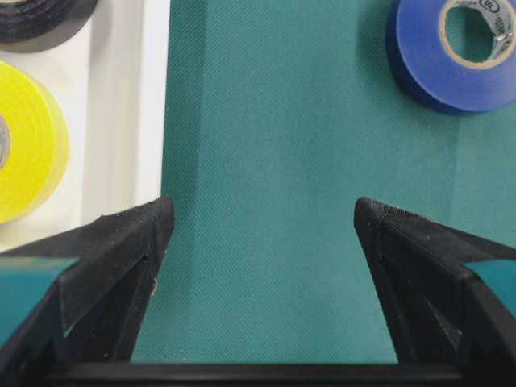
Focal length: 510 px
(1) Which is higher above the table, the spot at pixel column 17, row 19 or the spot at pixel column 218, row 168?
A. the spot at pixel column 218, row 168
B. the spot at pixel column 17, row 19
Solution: B
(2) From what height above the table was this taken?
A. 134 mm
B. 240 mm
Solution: B
